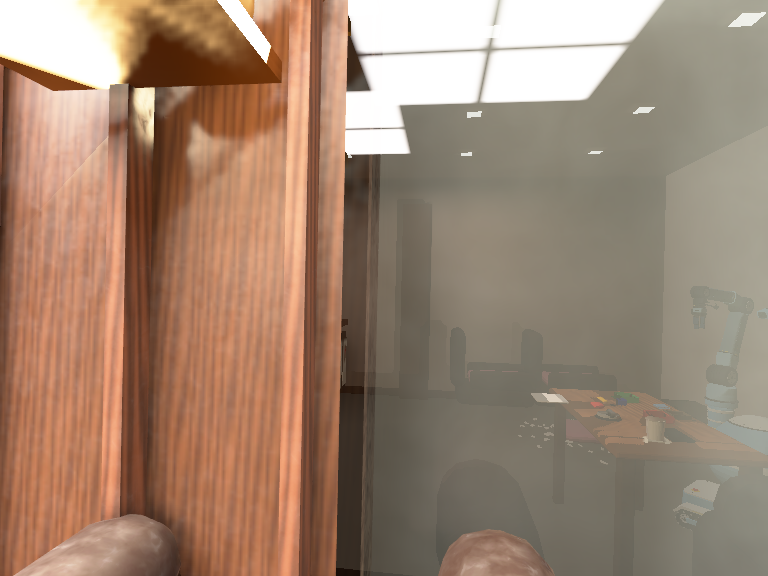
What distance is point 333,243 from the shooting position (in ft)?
3.020

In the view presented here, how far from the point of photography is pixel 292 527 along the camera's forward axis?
0.838m

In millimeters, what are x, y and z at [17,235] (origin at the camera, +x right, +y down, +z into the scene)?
(-814, -117, 1010)

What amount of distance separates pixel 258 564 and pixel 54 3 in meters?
1.033

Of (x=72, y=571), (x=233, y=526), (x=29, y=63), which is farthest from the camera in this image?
(x=233, y=526)

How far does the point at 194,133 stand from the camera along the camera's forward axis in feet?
3.142

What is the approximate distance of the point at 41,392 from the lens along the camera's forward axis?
1003 millimetres

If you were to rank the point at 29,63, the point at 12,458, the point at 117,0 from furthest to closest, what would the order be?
the point at 12,458 > the point at 29,63 > the point at 117,0

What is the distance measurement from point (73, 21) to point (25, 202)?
51.7 cm

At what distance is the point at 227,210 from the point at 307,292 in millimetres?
268

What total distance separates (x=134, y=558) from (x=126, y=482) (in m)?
0.163

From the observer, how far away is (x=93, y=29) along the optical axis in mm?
691

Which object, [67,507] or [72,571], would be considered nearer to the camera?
[72,571]

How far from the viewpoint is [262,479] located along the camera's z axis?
36.99 inches

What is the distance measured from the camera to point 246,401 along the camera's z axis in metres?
0.944

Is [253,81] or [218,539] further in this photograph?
[218,539]

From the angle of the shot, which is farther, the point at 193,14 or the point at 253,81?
the point at 253,81

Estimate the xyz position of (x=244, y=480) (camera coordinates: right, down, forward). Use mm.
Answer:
(-290, 400, 944)

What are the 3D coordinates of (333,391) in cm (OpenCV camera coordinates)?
(-10.2, 21.0, 92.1)

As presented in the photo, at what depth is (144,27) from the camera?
683 mm

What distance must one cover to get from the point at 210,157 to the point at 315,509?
0.759 meters

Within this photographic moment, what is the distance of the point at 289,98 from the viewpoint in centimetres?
83.9

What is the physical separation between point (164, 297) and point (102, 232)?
0.201 m
